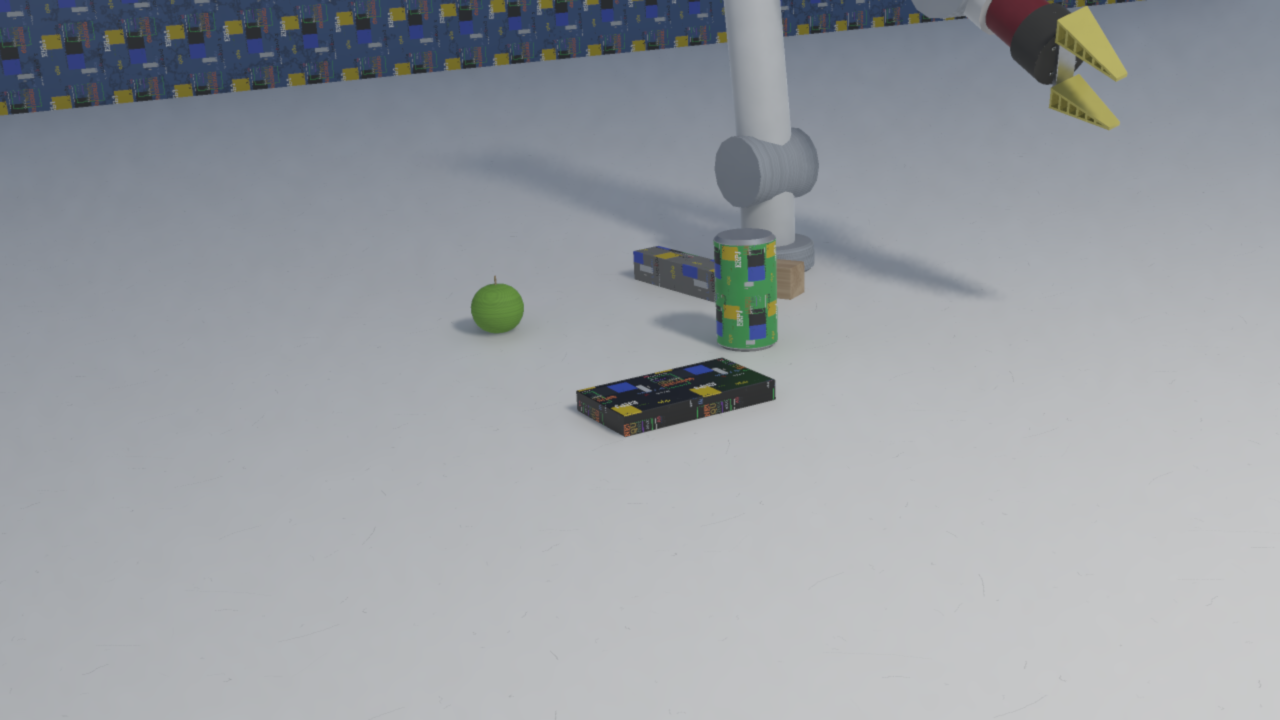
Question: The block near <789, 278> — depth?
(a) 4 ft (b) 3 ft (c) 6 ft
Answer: c

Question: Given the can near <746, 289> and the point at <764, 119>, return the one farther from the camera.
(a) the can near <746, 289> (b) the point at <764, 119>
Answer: b

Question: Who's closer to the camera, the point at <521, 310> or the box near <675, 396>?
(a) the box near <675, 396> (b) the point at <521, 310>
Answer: a

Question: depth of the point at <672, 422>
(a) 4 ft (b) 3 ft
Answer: a

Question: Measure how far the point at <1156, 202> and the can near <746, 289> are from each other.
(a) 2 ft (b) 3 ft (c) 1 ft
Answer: b

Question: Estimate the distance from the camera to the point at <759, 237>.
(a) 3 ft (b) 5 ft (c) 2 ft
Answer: b

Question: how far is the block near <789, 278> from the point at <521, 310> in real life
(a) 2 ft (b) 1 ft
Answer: b

